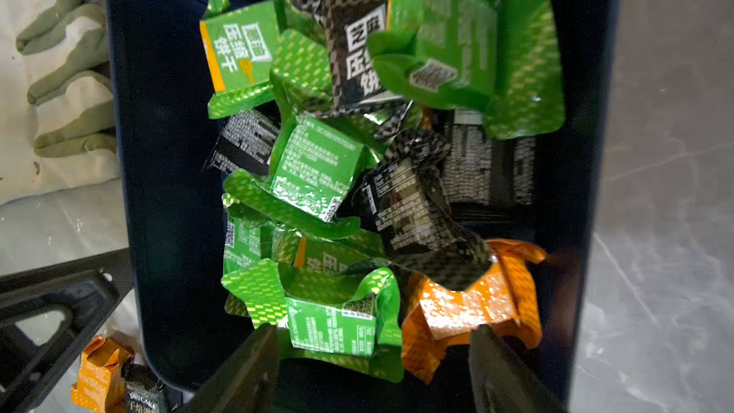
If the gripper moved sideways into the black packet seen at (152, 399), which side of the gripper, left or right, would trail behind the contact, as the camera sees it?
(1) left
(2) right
(2)

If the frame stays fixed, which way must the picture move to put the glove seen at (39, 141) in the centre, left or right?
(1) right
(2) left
(1)

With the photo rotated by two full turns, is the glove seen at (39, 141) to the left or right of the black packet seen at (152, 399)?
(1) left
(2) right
(1)

